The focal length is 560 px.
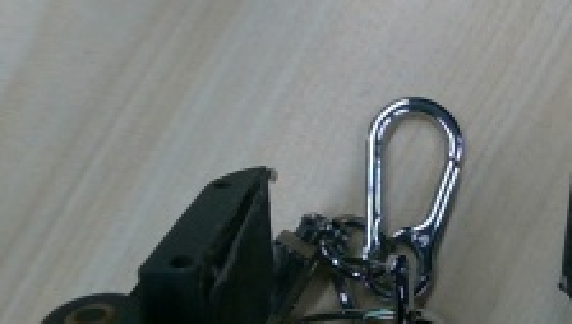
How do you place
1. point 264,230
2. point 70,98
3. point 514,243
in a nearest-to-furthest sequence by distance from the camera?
point 264,230, point 514,243, point 70,98

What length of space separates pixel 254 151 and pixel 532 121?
6.6 cm

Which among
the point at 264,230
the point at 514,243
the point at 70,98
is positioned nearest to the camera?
the point at 264,230

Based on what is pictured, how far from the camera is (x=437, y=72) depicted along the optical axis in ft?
0.419

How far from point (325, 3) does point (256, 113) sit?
0.032 metres

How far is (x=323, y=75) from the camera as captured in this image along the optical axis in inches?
5.30

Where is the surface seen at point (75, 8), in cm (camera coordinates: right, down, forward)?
(-5.3, -3.9, 15.3)

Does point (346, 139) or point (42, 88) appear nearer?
point (346, 139)

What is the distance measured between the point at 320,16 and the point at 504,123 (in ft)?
0.169

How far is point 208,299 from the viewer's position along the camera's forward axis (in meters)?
0.071

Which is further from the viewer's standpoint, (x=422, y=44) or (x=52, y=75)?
(x=52, y=75)

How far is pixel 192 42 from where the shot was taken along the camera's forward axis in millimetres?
144

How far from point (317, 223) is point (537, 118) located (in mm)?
56

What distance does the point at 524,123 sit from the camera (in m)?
0.121

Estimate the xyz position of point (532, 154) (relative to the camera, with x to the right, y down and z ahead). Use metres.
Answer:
(0.056, -0.002, 0.120)

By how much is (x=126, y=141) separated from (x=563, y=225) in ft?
0.349

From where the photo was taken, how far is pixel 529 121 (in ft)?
0.397

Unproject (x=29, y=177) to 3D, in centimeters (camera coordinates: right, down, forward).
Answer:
(-6.3, 0.4, 15.0)

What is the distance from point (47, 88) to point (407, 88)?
91 millimetres

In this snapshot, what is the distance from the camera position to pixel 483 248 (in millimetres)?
120

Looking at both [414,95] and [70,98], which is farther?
[70,98]

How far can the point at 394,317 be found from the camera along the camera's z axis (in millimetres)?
112

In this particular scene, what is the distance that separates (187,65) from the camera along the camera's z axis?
14.4 cm
